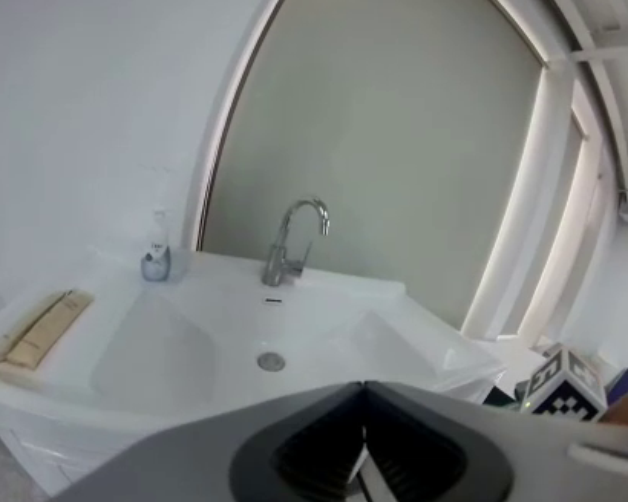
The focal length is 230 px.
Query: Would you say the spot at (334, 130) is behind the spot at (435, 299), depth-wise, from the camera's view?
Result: no
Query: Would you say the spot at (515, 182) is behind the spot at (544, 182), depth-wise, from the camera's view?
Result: yes
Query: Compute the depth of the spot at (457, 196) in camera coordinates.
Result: about 98.4 cm
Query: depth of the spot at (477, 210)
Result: about 104.7 cm
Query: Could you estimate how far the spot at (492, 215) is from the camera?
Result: about 109.2 cm
